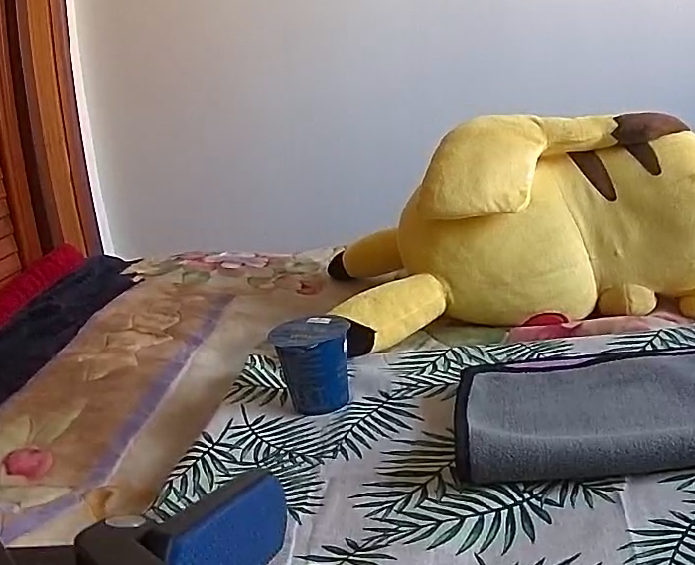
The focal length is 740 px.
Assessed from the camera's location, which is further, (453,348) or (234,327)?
(234,327)

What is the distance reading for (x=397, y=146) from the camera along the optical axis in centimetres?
181.1

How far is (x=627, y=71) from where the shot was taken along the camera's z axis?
1.630 metres

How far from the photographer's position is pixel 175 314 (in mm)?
879

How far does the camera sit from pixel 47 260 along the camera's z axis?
948 mm

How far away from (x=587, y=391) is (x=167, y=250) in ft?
5.440

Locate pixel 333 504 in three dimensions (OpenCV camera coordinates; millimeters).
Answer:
(-13, 145, 473)

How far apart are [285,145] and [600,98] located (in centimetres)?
79.3

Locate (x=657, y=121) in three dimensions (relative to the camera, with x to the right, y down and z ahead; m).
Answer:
(0.338, -0.183, 0.758)

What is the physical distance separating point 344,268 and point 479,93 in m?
0.926

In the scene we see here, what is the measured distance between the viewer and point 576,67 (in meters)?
1.656

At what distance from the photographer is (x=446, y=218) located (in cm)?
75.0

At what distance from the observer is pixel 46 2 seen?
1756 millimetres

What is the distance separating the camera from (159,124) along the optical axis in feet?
6.323

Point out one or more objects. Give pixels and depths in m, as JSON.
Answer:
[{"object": "yellow plush toy", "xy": [582, 222], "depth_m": 0.750}, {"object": "grey towel", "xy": [656, 406], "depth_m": 0.499}, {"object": "blue cup", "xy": [314, 366], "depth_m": 0.591}]

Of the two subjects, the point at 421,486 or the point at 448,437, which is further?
the point at 448,437

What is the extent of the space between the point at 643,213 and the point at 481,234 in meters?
0.176

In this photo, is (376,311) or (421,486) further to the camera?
(376,311)
